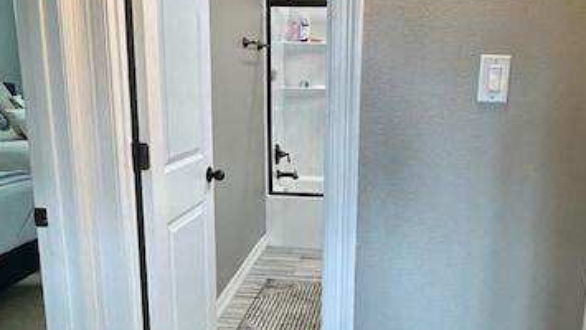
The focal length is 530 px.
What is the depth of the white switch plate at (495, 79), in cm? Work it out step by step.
Opposite edges: (494, 54), (491, 104)
True size ≈ 13.3 cm
Apparent size = √((494 - 491)² + (104 - 54)²) = 50 px
Depth = focal length × true size / apparent size = 530 × 13.3 / 50 = 141.0 cm
